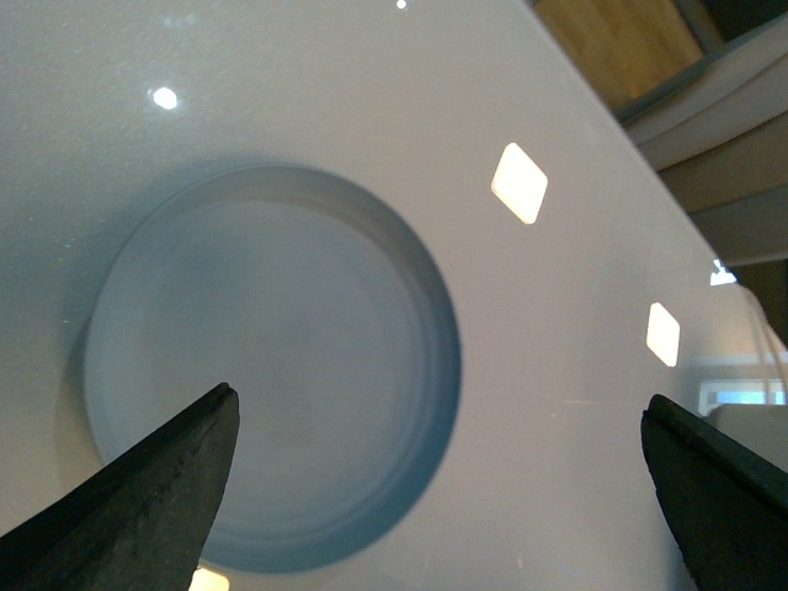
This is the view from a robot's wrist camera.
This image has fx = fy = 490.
Prompt: Fingertips: closer than 0.3 metres to the plate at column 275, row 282? (yes/no)
Response: yes

